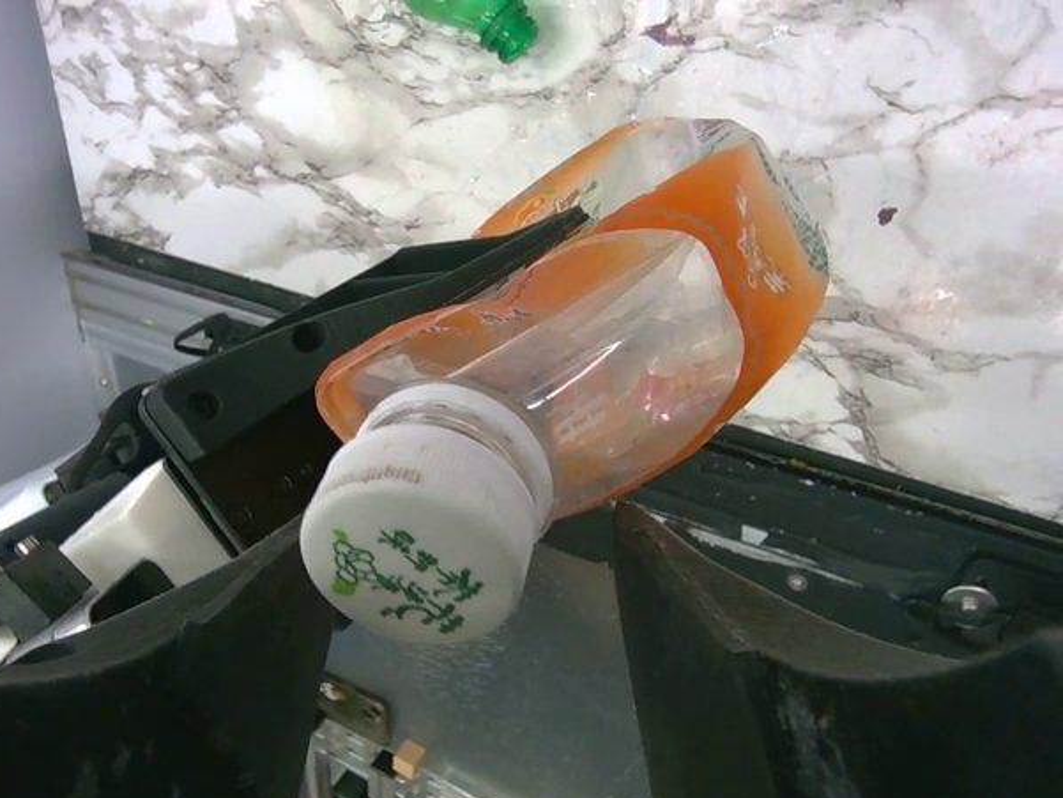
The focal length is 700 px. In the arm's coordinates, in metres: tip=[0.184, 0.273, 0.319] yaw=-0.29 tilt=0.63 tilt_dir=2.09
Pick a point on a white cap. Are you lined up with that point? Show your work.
White cap: at (423, 522)
Spot straight below the gripper: (746, 253)
Offset right in the image ≈ 0.024 m (as if seen from straight overhead; perspective puts the point's pixel left of the landing spot)
Offset up in the image ≈ 0.036 m (as if seen from straight overhead; perspective puts the point's pixel below the landing spot)
Image right, in the arm's axes = (cos(yaw), sin(yaw)) = (cos(-0.29), sin(-0.29)) = (0.958, -0.286)
Image up, in the arm's axes = (-sin(yaw), cos(yaw)) = (0.286, 0.958)
Move = offset right * image right + offset up * image up = 0.024 * (0.958, -0.286) + 0.036 * (0.286, 0.958) = (0.033, 0.028) m
Goal = tip + move = (0.184, 0.273) + (0.033, 0.028) = (0.217, 0.301) m
Distance to move = sqrt(0.033^2 + 0.028^2) = 0.043 m
Lined up (within 0.02 m)? 0.043 >= 0.02, so no
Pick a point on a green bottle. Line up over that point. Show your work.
Green bottle: at (503, 36)
Spot straight below the gripper: (746, 253)
Offset right in the image ≈ -0.132 m
Offset up in the image ≈ 0.112 m
Image right, in the arm's axes = (cos(yaw), sin(yaw)) = (cos(-0.29), sin(-0.29)) = (0.958, -0.286)
Image up, in the arm's axes = (-sin(yaw), cos(yaw)) = (0.286, 0.958)
Move = offset right * image right + offset up * image up = -0.132 * (0.958, -0.286) + 0.112 * (0.286, 0.958) = (-0.094, 0.145) m
Goal = tip + move = (0.184, 0.273) + (-0.094, 0.145) = (0.090, 0.418) m
Distance to move = sqrt((-0.094)^2 + 0.145^2) = 0.173 m
Lined up to begin with (within 0.02 m)? 0.173 >= 0.02, so no
